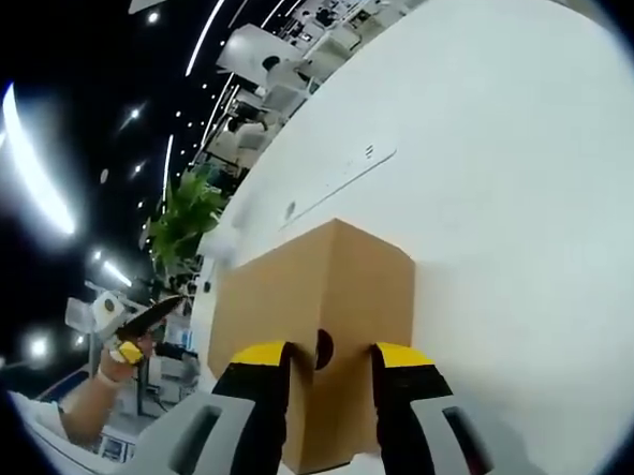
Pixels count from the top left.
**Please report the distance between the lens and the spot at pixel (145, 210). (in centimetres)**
455 centimetres

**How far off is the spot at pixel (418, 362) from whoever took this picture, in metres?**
0.08 metres

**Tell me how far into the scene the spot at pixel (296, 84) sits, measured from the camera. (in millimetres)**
2044 millimetres

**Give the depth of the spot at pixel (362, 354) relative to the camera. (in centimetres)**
11 centimetres

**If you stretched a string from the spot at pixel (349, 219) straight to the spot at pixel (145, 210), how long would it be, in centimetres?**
619 centimetres

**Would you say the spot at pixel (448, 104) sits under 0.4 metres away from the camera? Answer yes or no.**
yes

